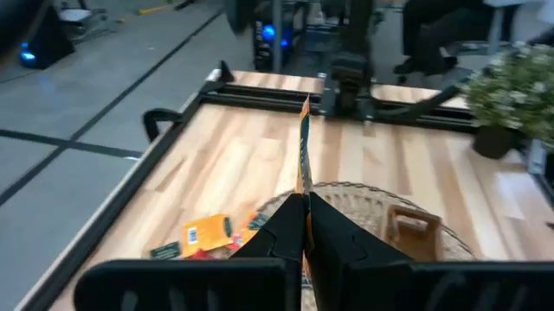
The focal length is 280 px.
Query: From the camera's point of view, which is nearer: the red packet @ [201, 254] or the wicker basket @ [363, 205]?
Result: red packet
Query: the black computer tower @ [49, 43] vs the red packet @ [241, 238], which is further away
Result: black computer tower
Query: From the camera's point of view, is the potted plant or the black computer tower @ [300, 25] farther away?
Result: black computer tower
